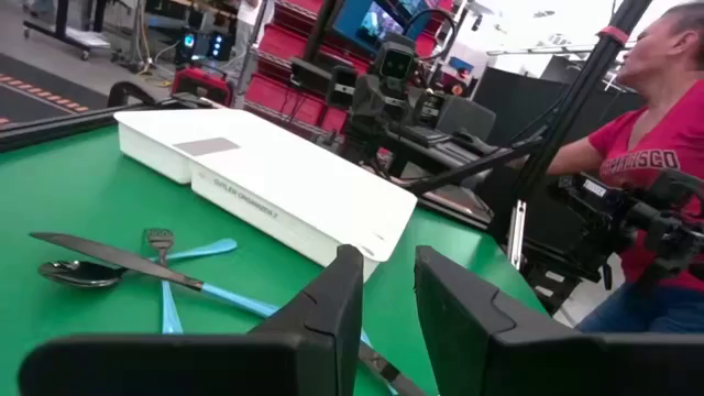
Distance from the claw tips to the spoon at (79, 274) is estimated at 24.8 centimetres.
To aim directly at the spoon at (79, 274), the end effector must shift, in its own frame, down.
